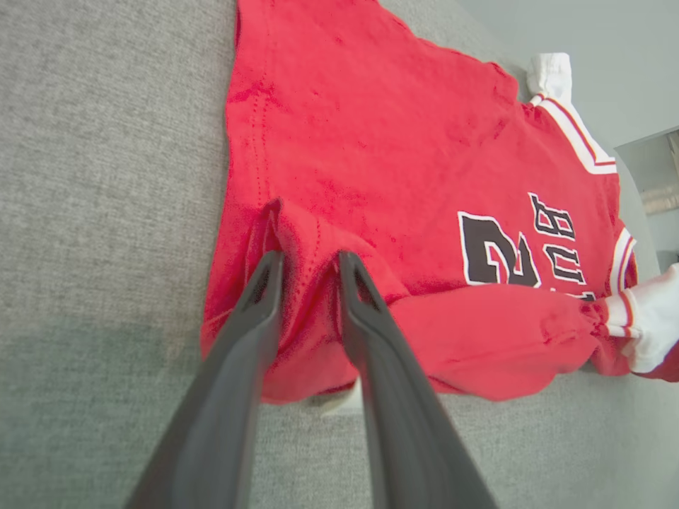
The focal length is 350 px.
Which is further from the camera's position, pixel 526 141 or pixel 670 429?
pixel 670 429

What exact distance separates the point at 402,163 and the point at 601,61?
0.819 meters

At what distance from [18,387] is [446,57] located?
10.67 inches

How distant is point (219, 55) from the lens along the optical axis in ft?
0.437

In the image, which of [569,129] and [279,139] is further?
[569,129]

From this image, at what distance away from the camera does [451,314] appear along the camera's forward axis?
6.15 inches

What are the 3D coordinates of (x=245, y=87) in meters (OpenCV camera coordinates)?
(-0.039, -0.070, 0.137)

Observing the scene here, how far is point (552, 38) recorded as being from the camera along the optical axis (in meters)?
0.677

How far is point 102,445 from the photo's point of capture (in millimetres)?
92

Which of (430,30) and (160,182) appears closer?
(160,182)

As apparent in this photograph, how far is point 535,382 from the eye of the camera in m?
0.213

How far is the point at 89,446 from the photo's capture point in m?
0.091

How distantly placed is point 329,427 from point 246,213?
92 mm

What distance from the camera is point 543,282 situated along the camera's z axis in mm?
254

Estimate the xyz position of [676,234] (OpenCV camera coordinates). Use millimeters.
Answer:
(2447, -148, 2645)

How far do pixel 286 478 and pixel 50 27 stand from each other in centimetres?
17.8

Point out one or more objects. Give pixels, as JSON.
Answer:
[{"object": "red hem", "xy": [308, 283]}]

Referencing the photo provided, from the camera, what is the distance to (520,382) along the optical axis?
20.3 centimetres
